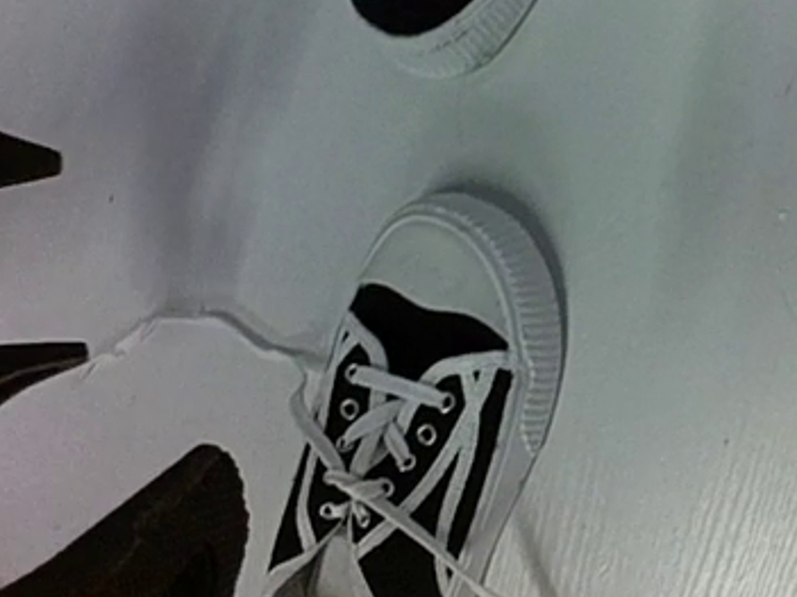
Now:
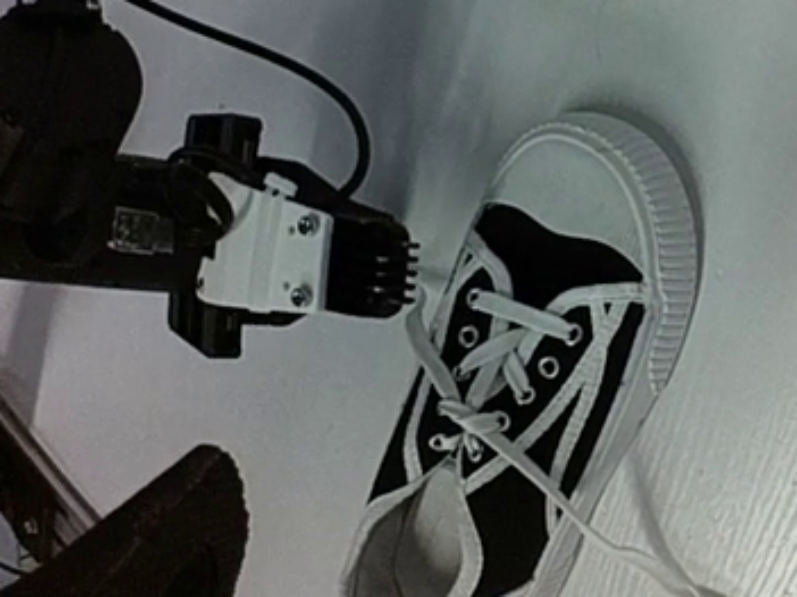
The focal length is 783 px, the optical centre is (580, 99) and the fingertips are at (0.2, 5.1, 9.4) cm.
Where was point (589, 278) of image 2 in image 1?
[457, 348]
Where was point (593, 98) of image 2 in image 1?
[455, 179]
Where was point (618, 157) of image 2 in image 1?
[479, 234]
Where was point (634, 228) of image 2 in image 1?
[497, 299]
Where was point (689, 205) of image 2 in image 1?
[549, 275]
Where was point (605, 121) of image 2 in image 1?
[465, 200]
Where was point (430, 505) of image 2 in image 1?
[328, 571]
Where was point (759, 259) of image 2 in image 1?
[620, 322]
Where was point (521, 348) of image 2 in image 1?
[399, 418]
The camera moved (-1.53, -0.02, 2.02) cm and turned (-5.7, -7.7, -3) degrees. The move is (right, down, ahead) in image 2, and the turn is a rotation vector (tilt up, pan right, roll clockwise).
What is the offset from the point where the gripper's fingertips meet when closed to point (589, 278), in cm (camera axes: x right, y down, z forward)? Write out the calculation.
In image 1: (457, 348)
Lens distortion: too large to triangulate
Depth ≈ 29.3 cm
Right of the camera = (x − centre x) × depth / focal length = (589 − 580) × 29.3 / 783 = 0.3 cm
Down from the camera = (y − centre y) × depth / focal length = (278 − 99) × 29.3 / 783 = 6.7 cm
From the fingertips = (right, down, depth) − fingertips = (0.3, 6.7, 29.3) − (0.2, 5.1, 9.4) = (0.1, 1.6, 19.9) cm
Would the fingertips close on that exact spot? no
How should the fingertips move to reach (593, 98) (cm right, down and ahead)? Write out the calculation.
In image 1: (455, 179)
Lens distortion: small
With the camera's turn undone = (455, 179) rotated by (5.7, 7.7, 3) degrees = (560, 96)
Shift in x = 560 − 593 = -33 px
Pixels from centre = 560 − 580 = -20 px
Depth = (focal length × move right − pixels from centre × move ahead) / shift = (783 × (-1.53) − (-20) × 2.02) / (-33) = (-1197.99 − (-40.4)) / (-33) = -1157.59 / (-33) = 35.1 cm
Right of the camera = (x − centre x) × depth / focal length = (593 − 580) × 35.1 / 783 = 0.6 cm
Down from the camera = (y − centre y) × depth / focal length = (98 − 99) × 35.1 / 783 = 0.0 cm
From the fingertips = (right, down, depth) − fingertips = (0.6, 0.0, 35.1) − (0.2, 5.1, 9.4) = (0.4, -5.1, 25.7) cm
Would the fingertips close on that exact spot? no
